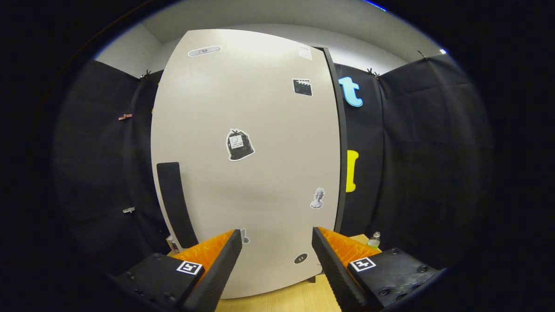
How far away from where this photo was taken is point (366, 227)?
89.2cm

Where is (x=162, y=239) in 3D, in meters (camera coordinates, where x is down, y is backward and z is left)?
(0.641, -0.673, 0.798)

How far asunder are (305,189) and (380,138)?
93.3 centimetres

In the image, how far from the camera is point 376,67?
2.872ft

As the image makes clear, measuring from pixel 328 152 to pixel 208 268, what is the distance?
27.4 centimetres

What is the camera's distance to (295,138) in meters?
0.251

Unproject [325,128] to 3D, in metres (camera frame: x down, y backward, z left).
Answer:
(-0.061, -0.277, -0.090)

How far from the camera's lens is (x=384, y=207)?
821 mm

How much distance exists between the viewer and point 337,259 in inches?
2.98

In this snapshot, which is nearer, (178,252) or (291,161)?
(291,161)

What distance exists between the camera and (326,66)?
0.288 metres

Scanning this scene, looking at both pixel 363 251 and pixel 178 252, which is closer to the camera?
pixel 363 251

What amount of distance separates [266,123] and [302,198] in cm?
15.9

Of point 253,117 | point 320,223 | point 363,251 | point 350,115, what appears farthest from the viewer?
point 350,115

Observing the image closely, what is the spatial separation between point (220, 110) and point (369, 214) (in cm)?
116.1

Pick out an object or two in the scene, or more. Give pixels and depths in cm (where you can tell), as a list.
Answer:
- wooden floor (276,309)
- shoe cabinet door (246,169)
- dark vertical handle (176,204)
- small bottle (373,240): 43.9 cm

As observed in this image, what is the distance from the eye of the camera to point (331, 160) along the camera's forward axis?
28.4 centimetres

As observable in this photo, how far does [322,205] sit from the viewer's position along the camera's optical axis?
279mm
